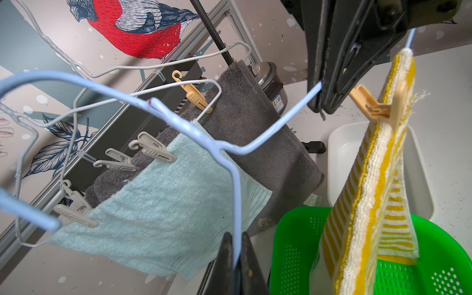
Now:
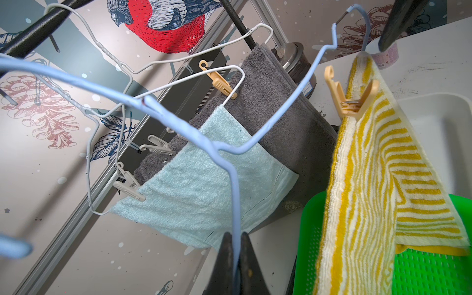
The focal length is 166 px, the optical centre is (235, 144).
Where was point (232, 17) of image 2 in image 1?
[210, 30]
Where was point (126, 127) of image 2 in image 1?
[80, 136]
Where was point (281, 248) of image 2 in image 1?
hidden
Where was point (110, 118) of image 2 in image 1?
[59, 124]
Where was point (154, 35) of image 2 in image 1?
[122, 37]
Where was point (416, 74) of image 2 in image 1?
hidden
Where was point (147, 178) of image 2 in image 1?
[102, 198]
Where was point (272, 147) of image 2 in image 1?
[247, 164]
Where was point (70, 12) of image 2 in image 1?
out of view
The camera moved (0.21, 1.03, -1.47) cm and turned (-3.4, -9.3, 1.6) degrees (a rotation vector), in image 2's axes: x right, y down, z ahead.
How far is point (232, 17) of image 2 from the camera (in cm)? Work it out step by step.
In image 1: (210, 30)
Lens distortion: small, but non-square pixels can throw off triangulation
Estimated depth ≈ 38.4 cm
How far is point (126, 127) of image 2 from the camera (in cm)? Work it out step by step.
In image 1: (80, 136)
Lens distortion: small
Without the rotation = (80, 136) rotated by (3.4, 9.3, -1.6) degrees = (123, 131)
Disparity in y = 131 − 127 = 4 px, too small to triangulate
Estimated depth ≈ 49.3 cm
